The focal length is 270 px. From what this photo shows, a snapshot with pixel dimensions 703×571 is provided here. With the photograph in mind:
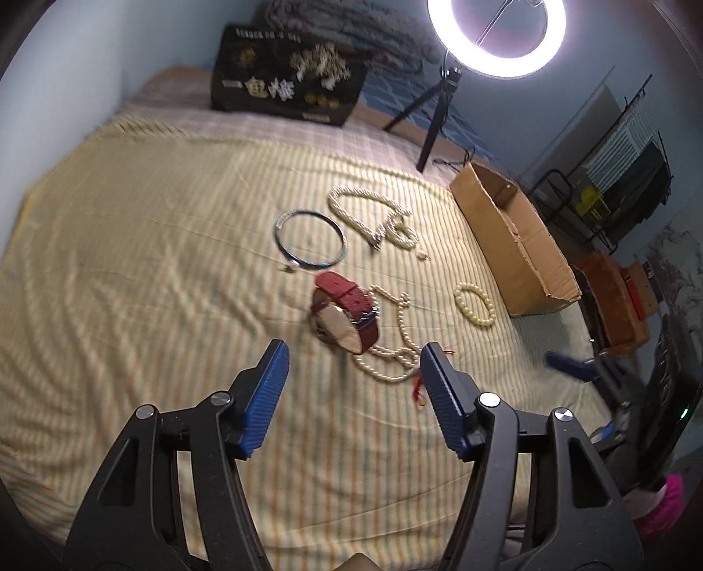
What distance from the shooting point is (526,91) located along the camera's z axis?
125.6cm

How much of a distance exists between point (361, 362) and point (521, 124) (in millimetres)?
2174

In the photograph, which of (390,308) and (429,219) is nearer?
(390,308)

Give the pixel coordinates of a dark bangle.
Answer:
(310, 240)

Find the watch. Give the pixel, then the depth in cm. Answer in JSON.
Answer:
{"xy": [343, 314], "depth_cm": 17.6}

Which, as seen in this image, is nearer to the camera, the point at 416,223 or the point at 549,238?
the point at 416,223

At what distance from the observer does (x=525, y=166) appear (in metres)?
1.809

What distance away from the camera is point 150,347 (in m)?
0.147

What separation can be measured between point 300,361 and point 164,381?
10.3 cm

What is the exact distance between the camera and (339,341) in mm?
200

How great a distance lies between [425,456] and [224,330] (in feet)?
0.620

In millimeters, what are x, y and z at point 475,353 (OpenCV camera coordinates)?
(130, 80, 258)

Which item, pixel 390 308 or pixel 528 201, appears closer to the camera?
pixel 390 308

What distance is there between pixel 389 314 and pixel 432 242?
0.133 metres

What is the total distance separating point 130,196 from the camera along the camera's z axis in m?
0.191

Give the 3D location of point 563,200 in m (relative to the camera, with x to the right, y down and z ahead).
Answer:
(1.516, -0.550, 1.450)

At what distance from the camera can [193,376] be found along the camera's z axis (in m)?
0.154

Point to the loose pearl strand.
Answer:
(396, 352)

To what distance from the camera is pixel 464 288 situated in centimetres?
30.6

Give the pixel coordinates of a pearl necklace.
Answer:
(374, 215)

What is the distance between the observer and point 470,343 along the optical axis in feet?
0.863
